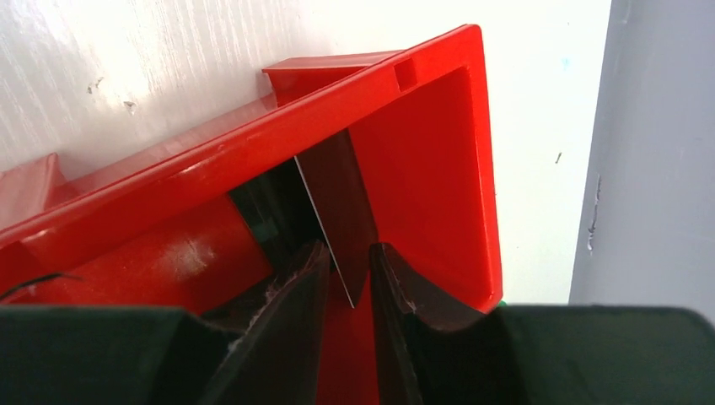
Camera-to-surface at (491, 90) range in m? Just the number.
Answer:
0.25
Camera-to-surface at (152, 282) range in m? Just the number.
Answer:
0.14
Depth to the surface at (77, 79), please. (in m) Just the number.
Answer:
0.12
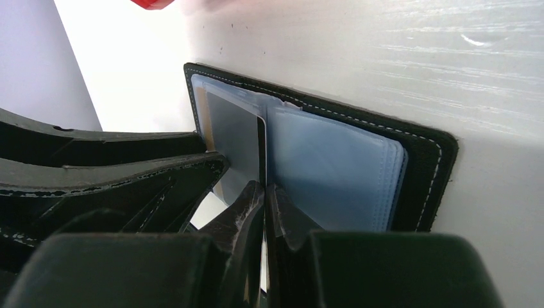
Camera-to-surface at (51, 144) range in m? Just the number.
Answer:
0.14
Camera-to-surface at (278, 76) range in m? Just the number.
Answer:
0.13
Depth to the surface at (214, 210), please. (in m) Just the number.
Answer:
0.25
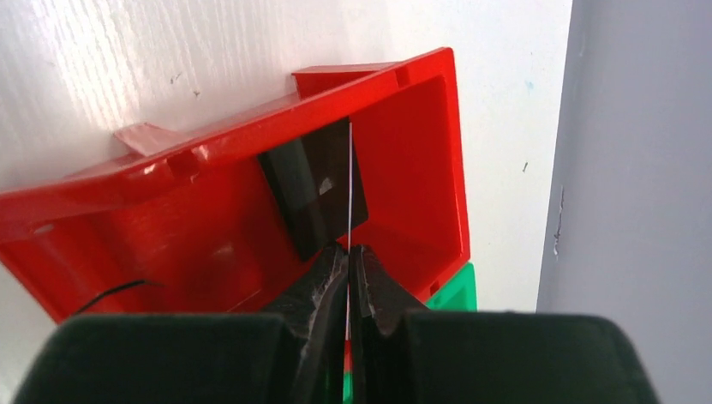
Camera-to-surface at (80, 166) range in m? Just the number.
Answer:
0.15
Camera-to-surface at (24, 305) range in m? Just the number.
Answer:
0.15
Depth to the surface at (374, 298), please. (in m) Just the number.
Answer:
0.08
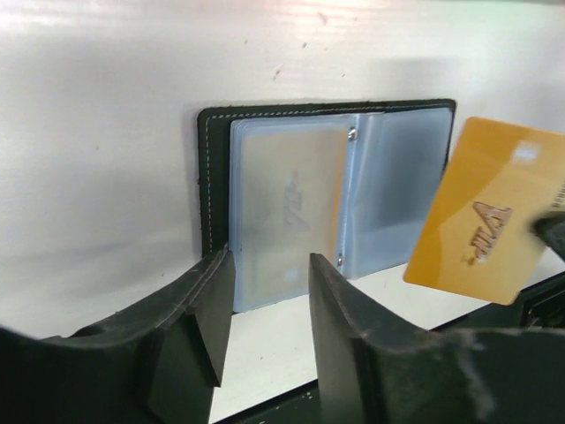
Camera-to-surface at (180, 174) range in m? Just the number.
Answer:
0.16
Camera-to-surface at (409, 288) range in m? Just the number.
Answer:
0.28
Depth to the surface at (476, 273), please. (in m) Just the number.
Answer:
0.18
